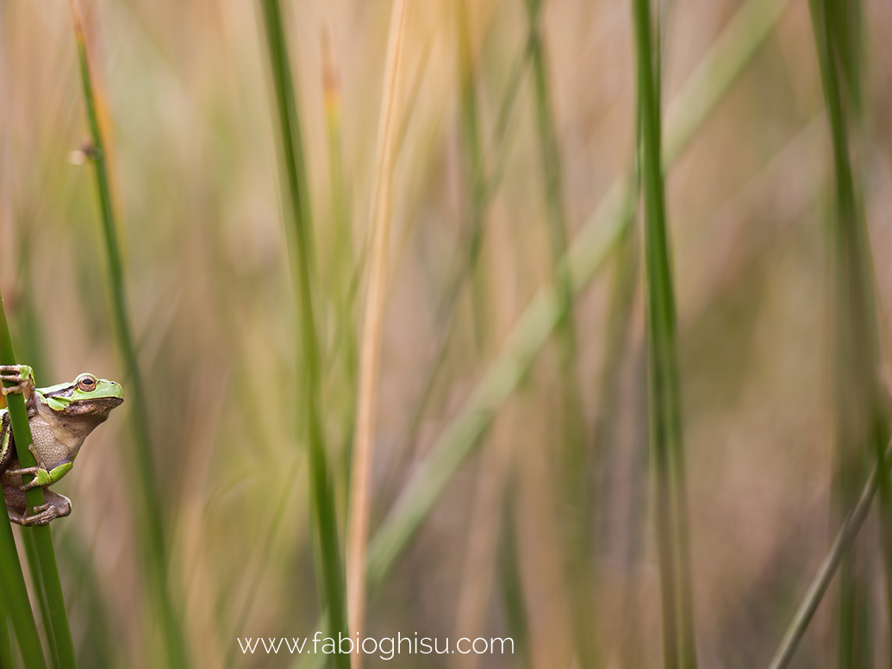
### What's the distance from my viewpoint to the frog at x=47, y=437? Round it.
Looks like 0.20 m.

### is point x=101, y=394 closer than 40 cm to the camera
yes

